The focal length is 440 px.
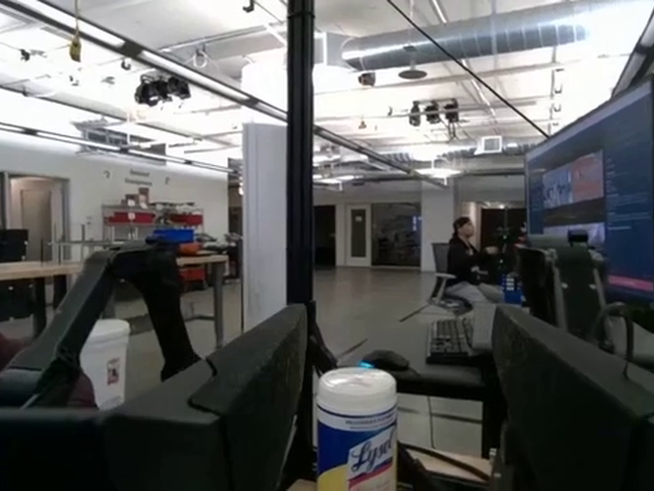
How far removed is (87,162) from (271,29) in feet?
11.460

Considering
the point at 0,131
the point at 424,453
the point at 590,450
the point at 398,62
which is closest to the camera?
the point at 590,450

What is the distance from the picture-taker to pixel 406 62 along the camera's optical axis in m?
3.627

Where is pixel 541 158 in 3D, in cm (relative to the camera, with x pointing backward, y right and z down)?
(-128.1, 64.5, -26.0)

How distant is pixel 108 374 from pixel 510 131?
5.290 meters

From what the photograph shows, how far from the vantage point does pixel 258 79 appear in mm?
4554

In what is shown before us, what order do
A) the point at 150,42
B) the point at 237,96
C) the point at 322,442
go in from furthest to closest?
the point at 237,96, the point at 150,42, the point at 322,442

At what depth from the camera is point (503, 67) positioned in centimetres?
439.9

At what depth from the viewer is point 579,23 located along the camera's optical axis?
9.684 ft

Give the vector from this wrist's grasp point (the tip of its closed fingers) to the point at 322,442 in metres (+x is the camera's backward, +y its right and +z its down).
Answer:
(-0.467, -0.024, 0.238)

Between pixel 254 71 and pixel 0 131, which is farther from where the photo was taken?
pixel 0 131

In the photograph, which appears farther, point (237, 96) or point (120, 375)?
point (237, 96)

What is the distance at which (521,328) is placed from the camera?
3.41 inches

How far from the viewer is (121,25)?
4012 millimetres

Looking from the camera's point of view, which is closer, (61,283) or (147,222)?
(61,283)

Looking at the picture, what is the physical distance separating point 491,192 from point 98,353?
4798mm

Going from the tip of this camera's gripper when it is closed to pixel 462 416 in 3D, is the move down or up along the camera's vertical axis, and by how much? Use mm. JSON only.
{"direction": "down", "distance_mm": 1111}

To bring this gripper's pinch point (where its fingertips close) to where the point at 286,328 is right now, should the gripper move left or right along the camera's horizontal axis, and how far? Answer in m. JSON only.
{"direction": "left", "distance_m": 0.027}

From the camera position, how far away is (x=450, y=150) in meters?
5.710

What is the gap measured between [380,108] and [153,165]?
320.7 centimetres

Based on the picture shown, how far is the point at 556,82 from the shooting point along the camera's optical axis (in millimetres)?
4689

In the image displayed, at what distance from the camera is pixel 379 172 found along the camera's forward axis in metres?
5.865

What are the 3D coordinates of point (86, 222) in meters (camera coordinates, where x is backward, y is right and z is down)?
(-6.033, -3.151, -0.295)

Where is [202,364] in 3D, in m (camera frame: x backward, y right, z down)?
(-0.074, -0.020, 0.020)

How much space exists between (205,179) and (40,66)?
87.16 inches

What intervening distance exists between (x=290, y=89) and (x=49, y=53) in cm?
519.9

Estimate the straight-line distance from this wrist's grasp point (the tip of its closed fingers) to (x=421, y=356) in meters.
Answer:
1.132
